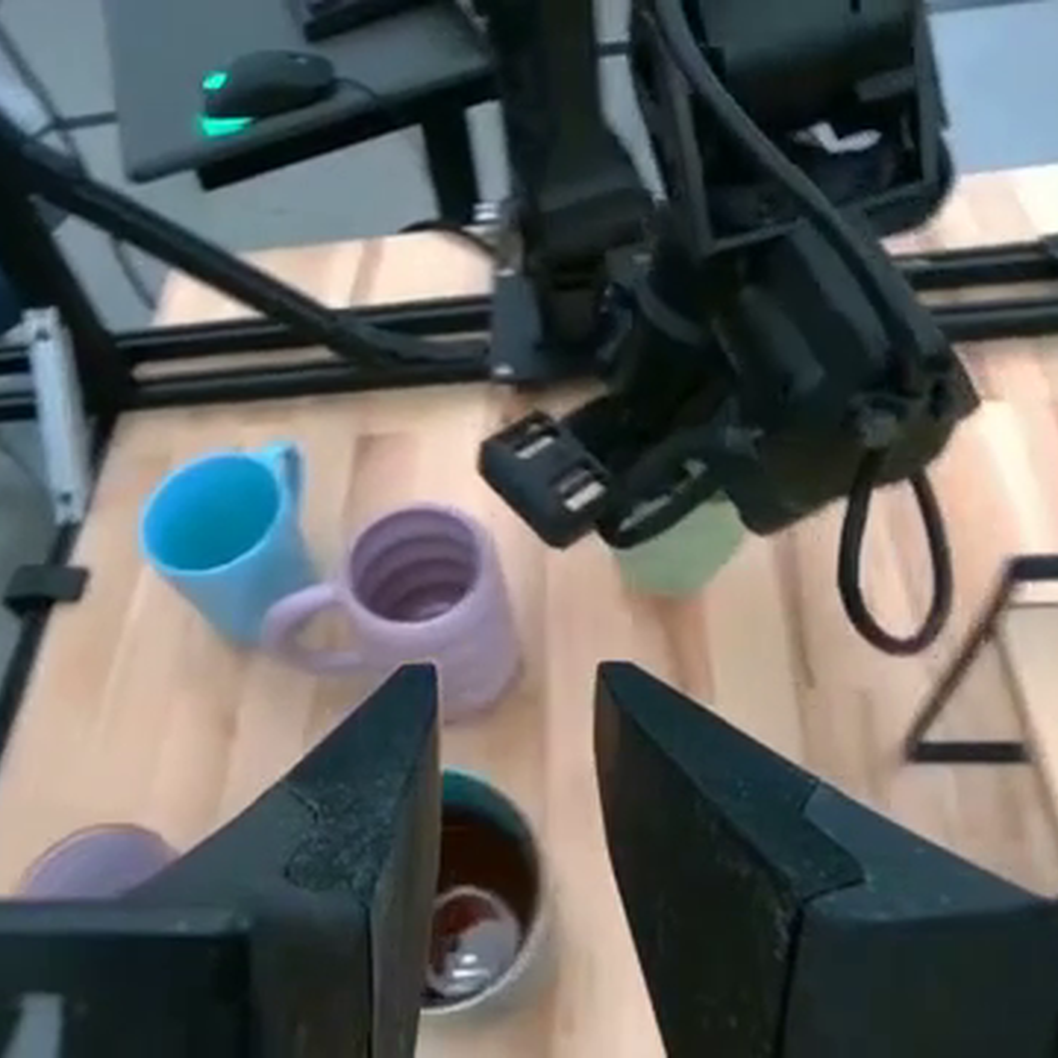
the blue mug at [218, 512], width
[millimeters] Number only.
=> 90
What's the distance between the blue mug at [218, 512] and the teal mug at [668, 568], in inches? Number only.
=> 10.6
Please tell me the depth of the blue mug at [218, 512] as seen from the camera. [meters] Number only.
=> 0.587
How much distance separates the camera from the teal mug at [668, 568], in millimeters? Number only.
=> 531
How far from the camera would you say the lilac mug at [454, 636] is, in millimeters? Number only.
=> 476
